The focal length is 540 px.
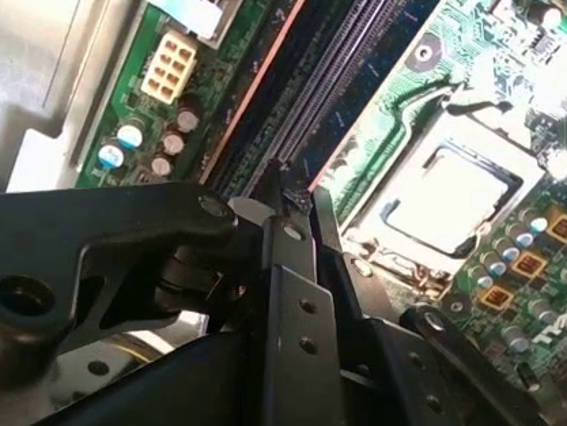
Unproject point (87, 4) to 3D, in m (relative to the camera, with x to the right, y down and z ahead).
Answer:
(-0.064, -0.067, 0.175)

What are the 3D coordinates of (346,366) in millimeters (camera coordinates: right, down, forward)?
(12, 29, 101)

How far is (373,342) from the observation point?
96 millimetres

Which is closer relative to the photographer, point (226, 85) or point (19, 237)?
point (19, 237)

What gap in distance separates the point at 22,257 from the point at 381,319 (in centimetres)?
6.4

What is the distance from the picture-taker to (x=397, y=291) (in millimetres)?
218

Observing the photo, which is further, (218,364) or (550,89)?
(550,89)

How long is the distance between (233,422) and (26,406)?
26mm

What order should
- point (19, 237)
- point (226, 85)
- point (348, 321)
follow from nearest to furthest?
point (19, 237) → point (348, 321) → point (226, 85)

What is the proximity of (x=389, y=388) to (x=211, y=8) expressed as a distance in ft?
0.343

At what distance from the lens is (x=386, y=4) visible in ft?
0.519

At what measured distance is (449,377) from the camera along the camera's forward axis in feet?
0.344

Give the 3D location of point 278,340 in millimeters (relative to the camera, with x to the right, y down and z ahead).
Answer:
(-1, 19, 80)

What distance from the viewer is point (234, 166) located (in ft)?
0.590

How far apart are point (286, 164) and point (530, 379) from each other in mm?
158

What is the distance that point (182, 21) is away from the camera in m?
0.143

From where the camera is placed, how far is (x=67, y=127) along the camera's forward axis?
18.8 cm

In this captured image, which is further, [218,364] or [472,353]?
[472,353]

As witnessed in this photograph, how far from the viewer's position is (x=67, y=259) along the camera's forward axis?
0.078m

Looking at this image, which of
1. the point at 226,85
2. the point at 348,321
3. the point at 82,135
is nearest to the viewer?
the point at 348,321

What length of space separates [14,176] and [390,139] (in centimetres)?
13.4

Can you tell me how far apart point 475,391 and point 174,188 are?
0.071 m

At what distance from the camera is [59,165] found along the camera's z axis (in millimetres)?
192
